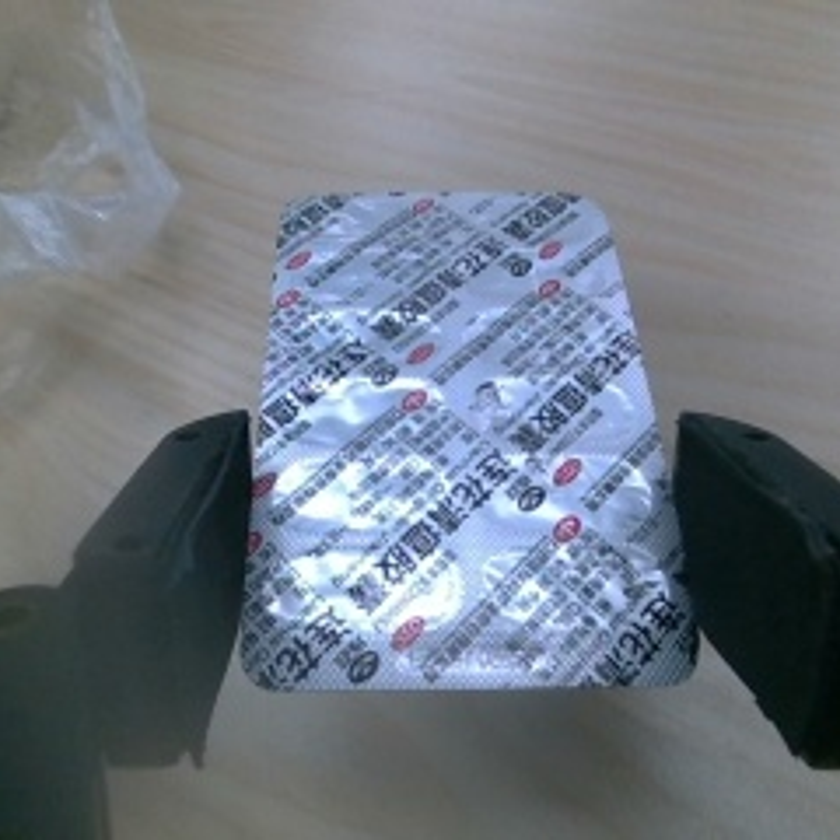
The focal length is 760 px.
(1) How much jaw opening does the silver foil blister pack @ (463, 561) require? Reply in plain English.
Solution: Looks like 49 millimetres.
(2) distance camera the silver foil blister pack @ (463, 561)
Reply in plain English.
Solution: 85 millimetres, roughly.
